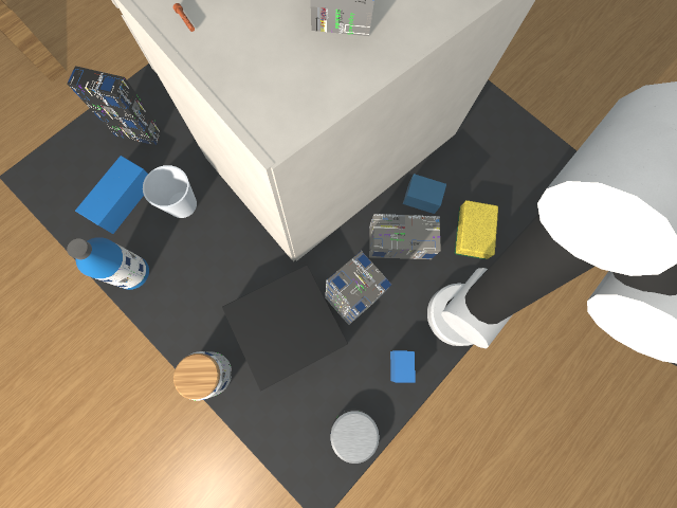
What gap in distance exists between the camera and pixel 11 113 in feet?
6.232

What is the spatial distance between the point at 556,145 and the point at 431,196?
1.108 ft

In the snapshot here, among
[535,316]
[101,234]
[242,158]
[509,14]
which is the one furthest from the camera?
[535,316]

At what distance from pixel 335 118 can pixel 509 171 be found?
0.585 m

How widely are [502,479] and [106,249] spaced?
1651mm

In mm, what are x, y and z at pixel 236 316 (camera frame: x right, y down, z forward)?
(-181, 111, 723)

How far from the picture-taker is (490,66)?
667 millimetres

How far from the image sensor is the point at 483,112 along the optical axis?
0.918 m

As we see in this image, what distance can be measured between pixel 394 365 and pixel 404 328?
8.3 cm

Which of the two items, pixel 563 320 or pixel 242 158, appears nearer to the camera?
pixel 242 158

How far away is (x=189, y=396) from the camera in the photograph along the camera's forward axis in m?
0.659

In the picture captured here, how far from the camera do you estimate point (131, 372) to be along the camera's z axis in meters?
1.644

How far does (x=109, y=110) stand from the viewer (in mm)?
760

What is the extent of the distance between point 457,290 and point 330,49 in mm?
500

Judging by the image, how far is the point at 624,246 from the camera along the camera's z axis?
0.271 m

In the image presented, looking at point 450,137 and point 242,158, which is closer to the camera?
point 242,158

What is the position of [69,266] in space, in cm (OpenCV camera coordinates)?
(-114.5, 5.2, 173.7)

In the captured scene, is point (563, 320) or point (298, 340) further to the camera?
point (563, 320)

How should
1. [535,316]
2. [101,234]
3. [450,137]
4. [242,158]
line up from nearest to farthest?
1. [242,158]
2. [101,234]
3. [450,137]
4. [535,316]

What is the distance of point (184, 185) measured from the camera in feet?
2.664

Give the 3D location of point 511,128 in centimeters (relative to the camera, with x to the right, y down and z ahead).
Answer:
(38.6, -28.0, 91.1)

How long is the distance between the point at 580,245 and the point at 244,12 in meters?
0.423

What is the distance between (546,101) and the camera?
203.4 cm
